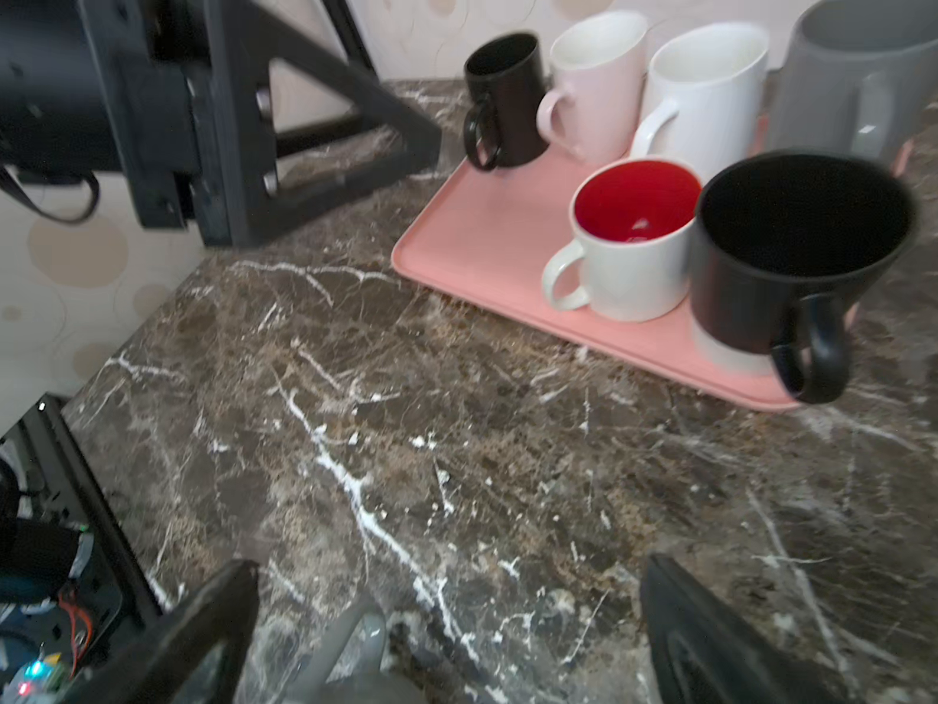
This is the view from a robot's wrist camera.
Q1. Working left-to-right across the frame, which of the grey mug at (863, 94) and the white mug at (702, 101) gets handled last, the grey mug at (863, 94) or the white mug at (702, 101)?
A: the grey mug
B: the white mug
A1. A

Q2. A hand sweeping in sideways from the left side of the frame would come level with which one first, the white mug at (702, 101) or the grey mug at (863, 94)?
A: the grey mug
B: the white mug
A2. B

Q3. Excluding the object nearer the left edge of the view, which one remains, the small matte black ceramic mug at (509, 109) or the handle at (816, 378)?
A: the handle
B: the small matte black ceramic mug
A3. A

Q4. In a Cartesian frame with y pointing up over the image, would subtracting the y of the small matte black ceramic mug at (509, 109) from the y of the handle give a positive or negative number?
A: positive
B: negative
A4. B

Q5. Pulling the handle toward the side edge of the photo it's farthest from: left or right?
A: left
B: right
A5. A

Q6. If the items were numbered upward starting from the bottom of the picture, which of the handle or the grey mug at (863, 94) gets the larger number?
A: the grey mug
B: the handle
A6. A

